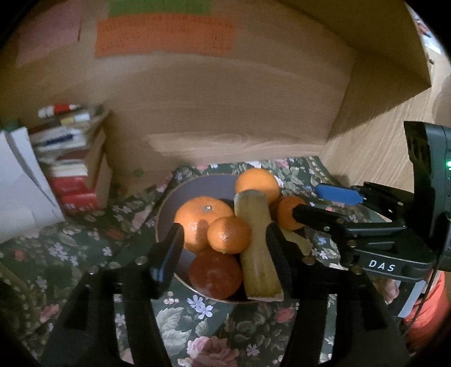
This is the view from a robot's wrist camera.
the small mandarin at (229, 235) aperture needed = 1.5 inches.
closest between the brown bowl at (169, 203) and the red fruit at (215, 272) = The red fruit.
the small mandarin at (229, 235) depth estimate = 5.1 inches.
